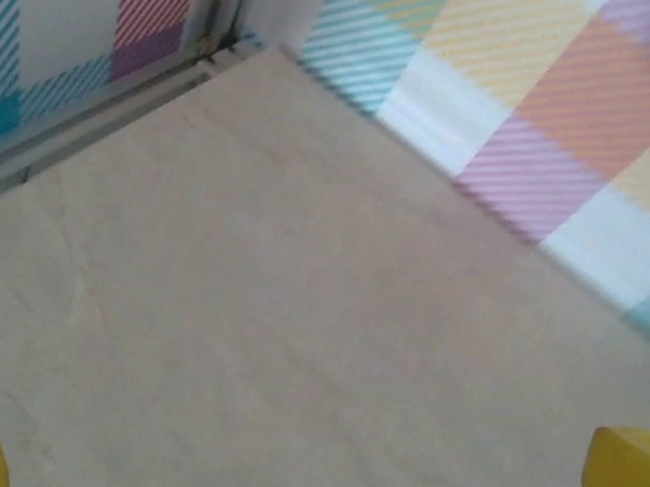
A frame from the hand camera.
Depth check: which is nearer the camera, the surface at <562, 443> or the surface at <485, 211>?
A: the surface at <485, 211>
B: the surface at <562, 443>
B
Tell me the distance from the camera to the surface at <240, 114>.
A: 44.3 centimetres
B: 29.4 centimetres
A
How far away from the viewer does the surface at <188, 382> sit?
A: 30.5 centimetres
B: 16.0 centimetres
A
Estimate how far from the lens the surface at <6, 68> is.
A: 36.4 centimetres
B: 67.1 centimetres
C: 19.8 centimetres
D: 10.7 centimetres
A
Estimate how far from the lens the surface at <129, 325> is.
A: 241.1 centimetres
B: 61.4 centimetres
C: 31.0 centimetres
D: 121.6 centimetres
C
